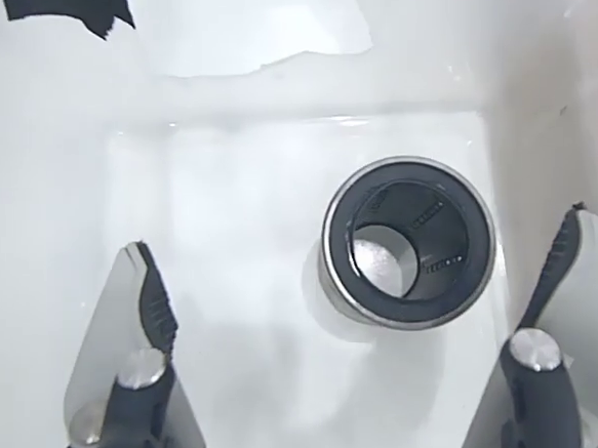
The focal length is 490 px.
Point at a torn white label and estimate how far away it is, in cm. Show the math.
Pixel: (251, 17)
Edge pixels: (136, 29), (361, 10)
Size in the image = sqrt((361 - 136)^2 + (29 - 10)^2) = 226 px
Actual size: about 6.9 cm
Distance from the camera = focal length * actual size / size in the image = 490 * 6.9 / 226 = 15.0 cm
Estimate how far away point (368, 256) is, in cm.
20.9
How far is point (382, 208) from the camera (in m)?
0.174
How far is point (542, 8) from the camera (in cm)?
15.6
